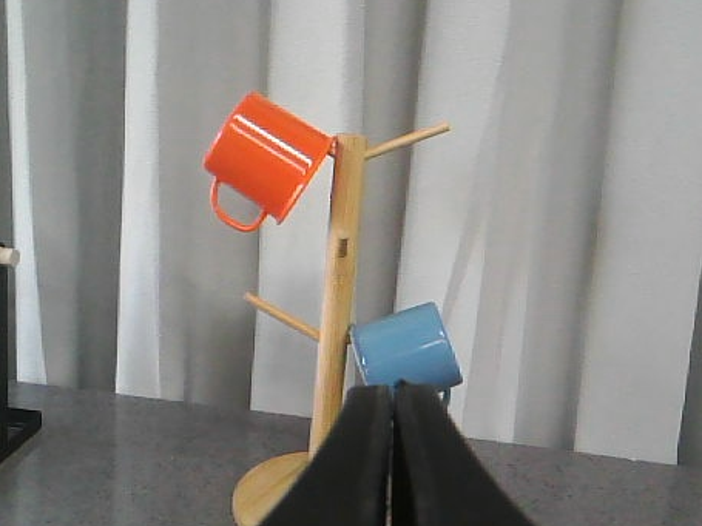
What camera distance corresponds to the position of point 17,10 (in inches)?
27.88

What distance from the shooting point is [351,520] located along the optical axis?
0.252 ft

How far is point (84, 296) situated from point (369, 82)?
1.180 feet

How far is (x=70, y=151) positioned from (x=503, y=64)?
419 mm

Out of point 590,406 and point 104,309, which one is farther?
point 104,309

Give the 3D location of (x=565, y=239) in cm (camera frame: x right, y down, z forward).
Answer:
(19.3, -2.1, 67.7)

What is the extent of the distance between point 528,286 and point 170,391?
36.7cm

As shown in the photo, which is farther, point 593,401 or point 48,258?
point 48,258

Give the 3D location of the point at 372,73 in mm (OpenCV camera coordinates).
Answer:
(19, -170, 680)

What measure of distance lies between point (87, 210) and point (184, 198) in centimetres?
11.3

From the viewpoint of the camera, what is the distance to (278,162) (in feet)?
1.697

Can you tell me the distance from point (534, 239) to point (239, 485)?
0.324m

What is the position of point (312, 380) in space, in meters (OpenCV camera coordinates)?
(-0.037, 0.113, 0.735)

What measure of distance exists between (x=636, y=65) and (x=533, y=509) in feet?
1.224

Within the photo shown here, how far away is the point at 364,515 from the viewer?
0.078m

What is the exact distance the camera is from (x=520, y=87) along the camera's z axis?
635 millimetres

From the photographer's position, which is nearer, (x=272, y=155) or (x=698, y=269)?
(x=272, y=155)

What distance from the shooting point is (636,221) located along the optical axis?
0.646 metres

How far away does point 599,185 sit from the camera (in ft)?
2.164

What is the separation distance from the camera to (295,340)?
0.731m

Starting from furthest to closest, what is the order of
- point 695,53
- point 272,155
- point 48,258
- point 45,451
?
point 48,258 → point 45,451 → point 695,53 → point 272,155

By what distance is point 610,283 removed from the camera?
0.665 m

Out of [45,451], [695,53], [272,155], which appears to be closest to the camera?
[272,155]
